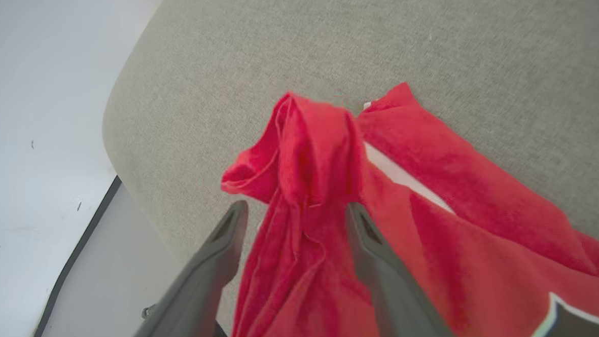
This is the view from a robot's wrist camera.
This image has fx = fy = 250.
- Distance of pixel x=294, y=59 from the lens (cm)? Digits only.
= 21.4
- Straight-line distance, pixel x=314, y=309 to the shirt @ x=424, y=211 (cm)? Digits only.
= 7.8
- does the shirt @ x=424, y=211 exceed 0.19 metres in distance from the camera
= no
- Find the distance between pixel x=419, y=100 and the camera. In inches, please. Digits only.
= 6.4
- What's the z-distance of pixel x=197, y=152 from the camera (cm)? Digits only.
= 25.0
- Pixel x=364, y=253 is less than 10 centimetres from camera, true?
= yes
